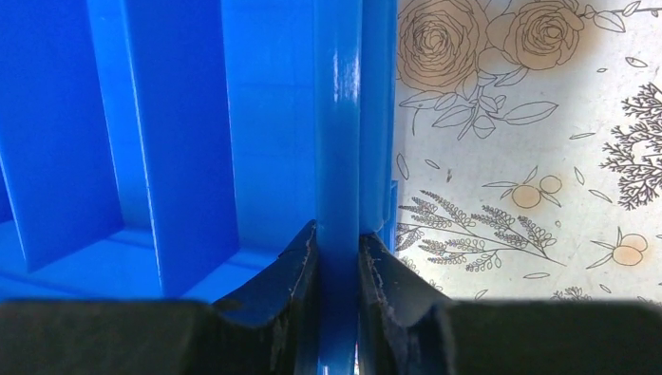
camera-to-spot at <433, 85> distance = 7.0 in
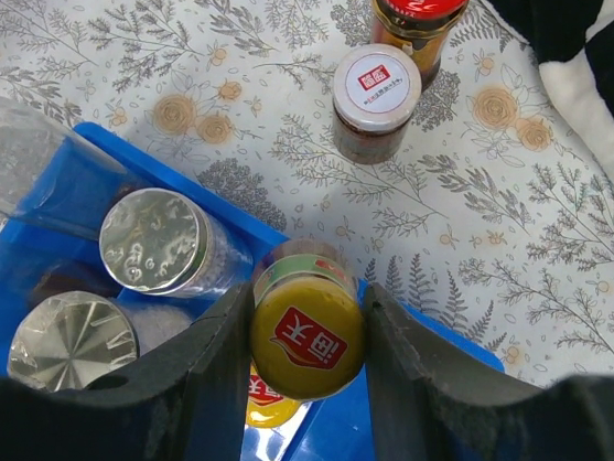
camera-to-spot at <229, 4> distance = 17.8 in
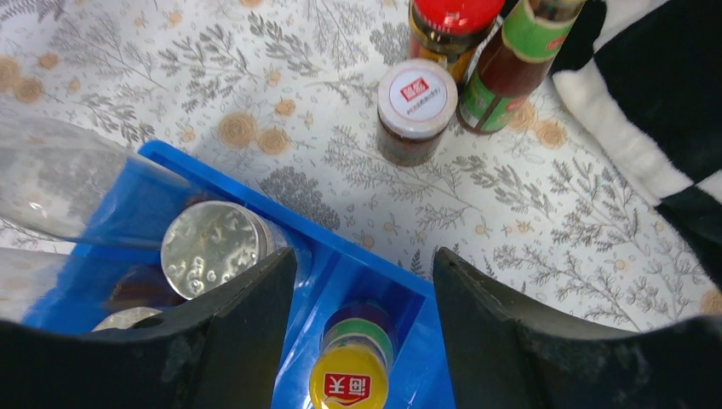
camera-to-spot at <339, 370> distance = 6.0 in
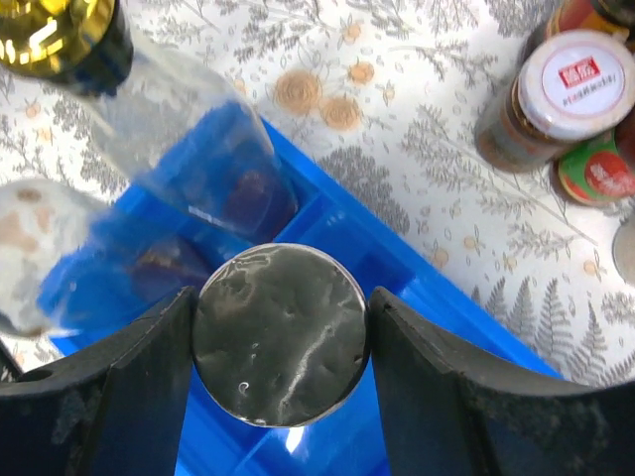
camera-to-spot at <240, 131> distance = 7.0 in
